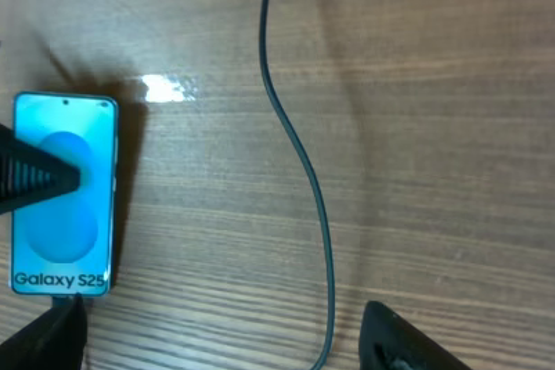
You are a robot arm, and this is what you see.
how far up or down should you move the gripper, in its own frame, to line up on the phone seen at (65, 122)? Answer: 3.3 centimeters down
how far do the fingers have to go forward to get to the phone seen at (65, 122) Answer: 21.0 centimeters
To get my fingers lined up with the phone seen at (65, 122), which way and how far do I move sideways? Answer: 10.6 centimeters left
